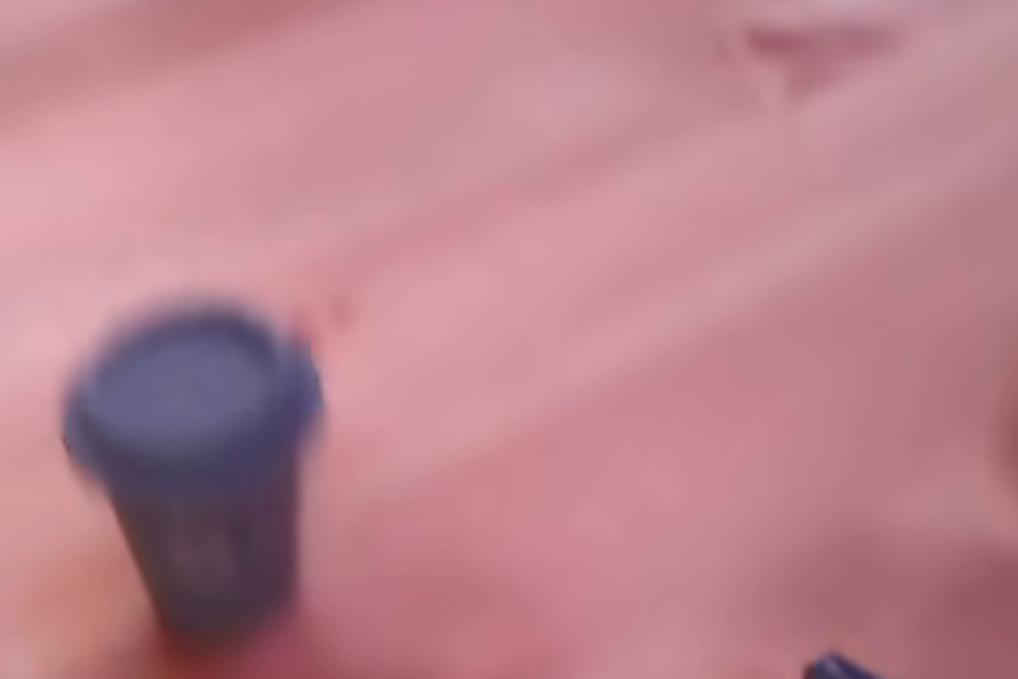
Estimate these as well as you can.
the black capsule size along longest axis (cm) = 4.7
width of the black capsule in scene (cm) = 3.1
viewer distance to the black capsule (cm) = 20.2
